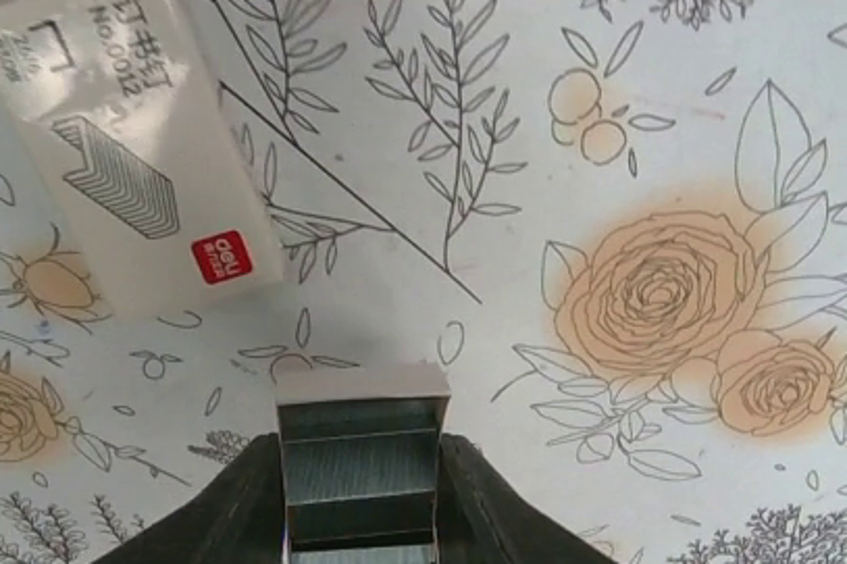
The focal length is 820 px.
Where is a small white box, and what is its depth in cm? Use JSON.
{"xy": [92, 59], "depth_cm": 11.8}
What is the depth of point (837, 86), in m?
0.14
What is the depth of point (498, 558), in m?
0.09
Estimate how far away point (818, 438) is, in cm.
19.2
